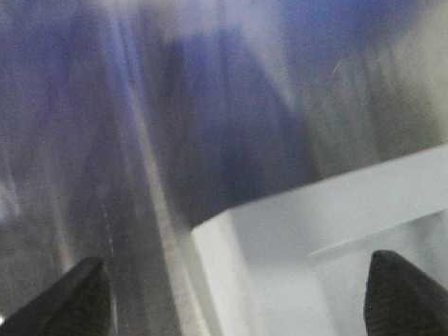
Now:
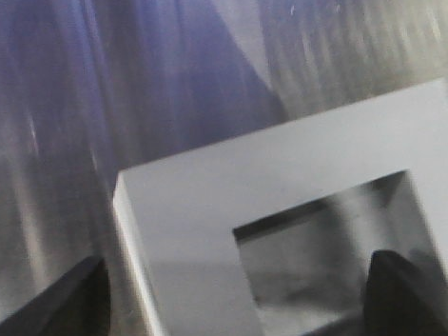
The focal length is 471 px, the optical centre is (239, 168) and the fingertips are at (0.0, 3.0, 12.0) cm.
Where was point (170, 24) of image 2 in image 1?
[217, 86]
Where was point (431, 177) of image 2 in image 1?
out of view
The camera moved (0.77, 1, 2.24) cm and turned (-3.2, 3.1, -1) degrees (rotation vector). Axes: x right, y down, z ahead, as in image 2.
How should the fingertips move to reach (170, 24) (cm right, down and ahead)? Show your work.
In image 1: (217, 86)
Lens distortion: small
With the camera's turn undone = (217, 86) rotated by (3.2, -3.1, 1) degrees = (193, 58)
Parallax in y = 58 − 24 = 34 px
Pixels from centre = 58 − 168 = -110 px
Depth = (focal length × move down − pixels from centre × move ahead) ÷ parallax = (471 × 1 − (-110) × 2.24) ÷ 34 = (471 − (-246.4)) ÷ 34 = 717.4 ÷ 34 = 21.1 cm
Right of the camera = (x − centre x) × depth ÷ focal length = (170 − 239) × 21.1 ÷ 471 = -3.1 cm
Down from the camera = (y − centre y) × depth ÷ focal length = (24 − 168) × 21.1 ÷ 471 = -6.5 cm
Offset = (right, down, depth) − fingertips = (-3.1, -6.5, 21.1) − (0.0, 3.0, 12.0) = (-3.1, -9.5, 9.1) cm
Would the fingertips close on that exact spot? no
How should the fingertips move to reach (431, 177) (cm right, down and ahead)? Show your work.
In image 1: out of view, so can't triangulate
Estimated depth ≈ 12.2 cm
Right of the camera = (x − centre x) × depth ÷ focal length = (431 − 239) × 12.2 ÷ 471 = 5.0 cm
Down from the camera = (y − centre y) × depth ÷ focal length = (177 − 168) × 12.2 ÷ 471 = 0.2 cm
Offset = (right, down, depth) − fingertips = (5.0, 0.2, 12.2) − (0.0, 3.0, 12.0) = (5.0, -2.8, 0.2) cm
Would the fingertips close on that exact spot? no
